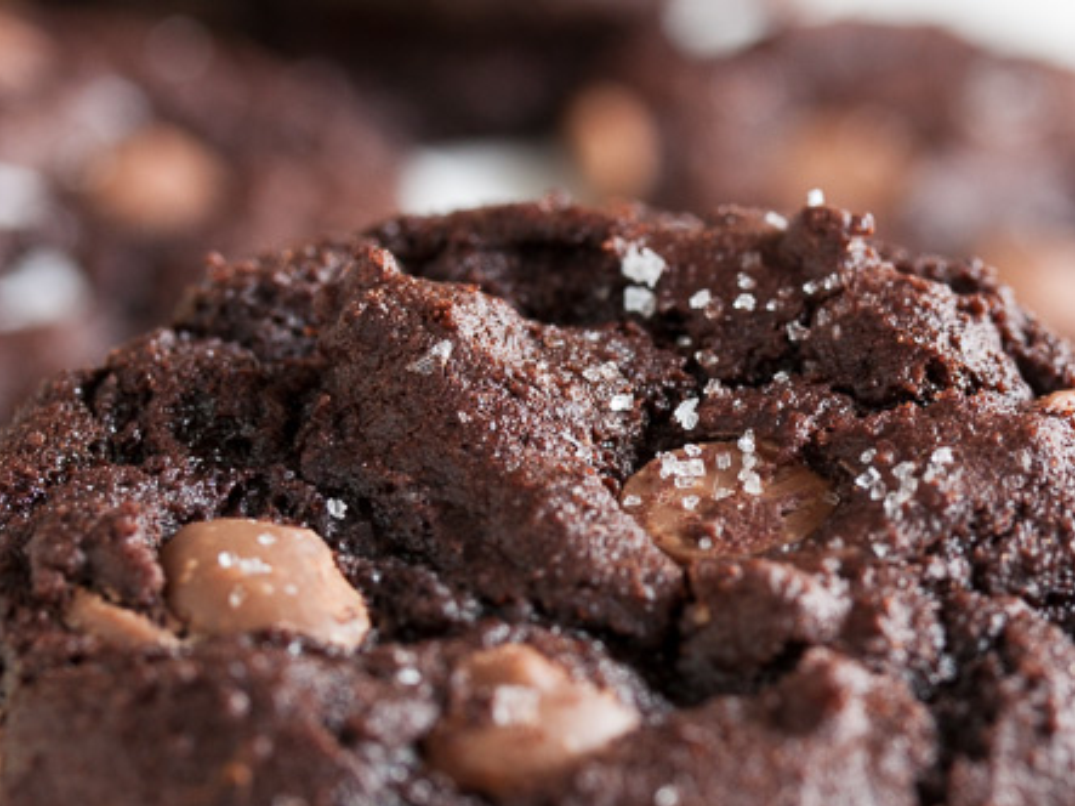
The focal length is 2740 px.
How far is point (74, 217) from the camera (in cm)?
24.8
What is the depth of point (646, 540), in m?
0.145
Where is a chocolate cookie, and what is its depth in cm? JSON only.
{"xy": [996, 183], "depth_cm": 25.9}
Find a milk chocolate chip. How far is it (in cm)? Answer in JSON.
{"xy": [726, 501], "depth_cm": 14.7}
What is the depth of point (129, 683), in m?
0.136
